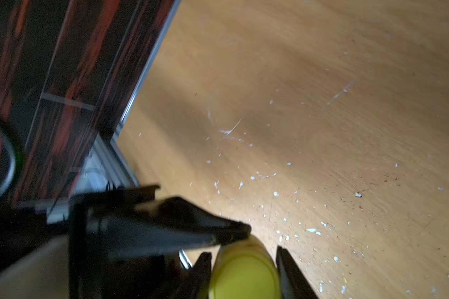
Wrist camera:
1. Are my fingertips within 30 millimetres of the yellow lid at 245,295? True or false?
true
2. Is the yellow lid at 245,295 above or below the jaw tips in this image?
below
